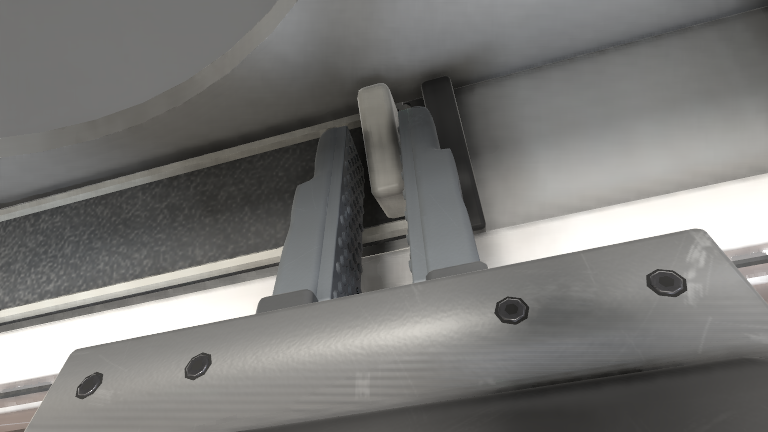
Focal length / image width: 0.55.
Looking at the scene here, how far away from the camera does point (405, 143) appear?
128 millimetres

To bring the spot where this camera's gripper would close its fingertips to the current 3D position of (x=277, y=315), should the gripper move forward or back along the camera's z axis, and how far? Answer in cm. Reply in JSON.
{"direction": "back", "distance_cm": 7.9}

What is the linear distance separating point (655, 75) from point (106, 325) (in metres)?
0.231

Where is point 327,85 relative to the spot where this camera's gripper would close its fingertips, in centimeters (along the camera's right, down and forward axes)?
(-2.1, -2.5, 1.6)

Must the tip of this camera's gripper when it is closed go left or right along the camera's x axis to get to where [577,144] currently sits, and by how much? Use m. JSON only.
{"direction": "right", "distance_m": 0.073}

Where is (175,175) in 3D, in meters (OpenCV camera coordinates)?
(-0.092, -0.018, 0.192)

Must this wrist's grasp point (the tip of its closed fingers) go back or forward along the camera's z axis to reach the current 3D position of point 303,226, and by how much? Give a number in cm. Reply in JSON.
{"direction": "back", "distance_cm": 4.1}

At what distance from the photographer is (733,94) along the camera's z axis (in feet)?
0.500

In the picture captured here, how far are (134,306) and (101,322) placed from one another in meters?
0.015

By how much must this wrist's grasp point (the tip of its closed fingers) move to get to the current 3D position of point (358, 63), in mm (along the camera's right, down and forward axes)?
(-8, -30, 7)

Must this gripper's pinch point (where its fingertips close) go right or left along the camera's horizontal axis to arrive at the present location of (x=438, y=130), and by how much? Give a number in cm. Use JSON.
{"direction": "right", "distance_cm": 2.2}

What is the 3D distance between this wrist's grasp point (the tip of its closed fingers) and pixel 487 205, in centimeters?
4.6

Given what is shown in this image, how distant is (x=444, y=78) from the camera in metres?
0.171

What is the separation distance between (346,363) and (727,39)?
0.608 feet

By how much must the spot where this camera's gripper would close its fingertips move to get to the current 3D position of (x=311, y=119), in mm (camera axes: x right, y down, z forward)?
(-30, -16, 35)

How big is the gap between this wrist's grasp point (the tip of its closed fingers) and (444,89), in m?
0.038

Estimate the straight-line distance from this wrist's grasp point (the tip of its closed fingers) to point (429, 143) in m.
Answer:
0.031

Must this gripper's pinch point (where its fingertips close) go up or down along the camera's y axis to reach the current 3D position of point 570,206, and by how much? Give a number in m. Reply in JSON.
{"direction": "down", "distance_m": 0.023}

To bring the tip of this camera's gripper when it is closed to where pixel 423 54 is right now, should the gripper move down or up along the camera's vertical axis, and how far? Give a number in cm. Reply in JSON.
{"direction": "up", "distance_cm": 3.4}

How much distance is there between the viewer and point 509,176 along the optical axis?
0.161 m
